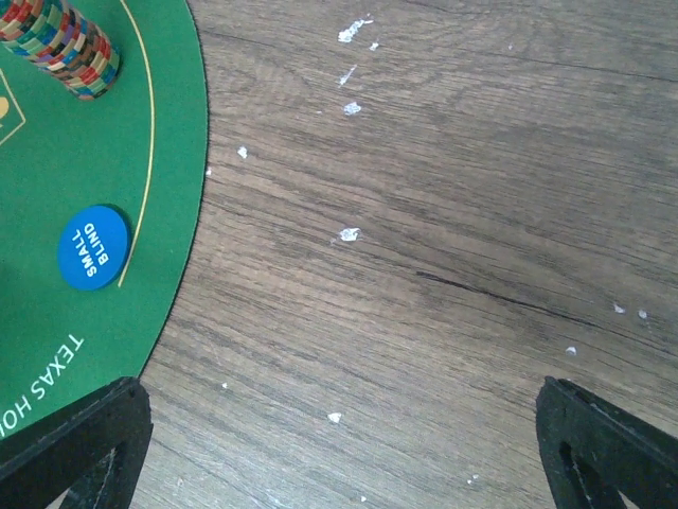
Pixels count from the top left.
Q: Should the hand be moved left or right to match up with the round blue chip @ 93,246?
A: left
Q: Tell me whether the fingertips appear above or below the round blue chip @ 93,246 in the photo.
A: below
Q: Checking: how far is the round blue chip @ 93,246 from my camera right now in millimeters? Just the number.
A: 235
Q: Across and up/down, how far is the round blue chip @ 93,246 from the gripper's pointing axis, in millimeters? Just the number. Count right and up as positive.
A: [-143, -24]
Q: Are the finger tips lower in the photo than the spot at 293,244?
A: yes
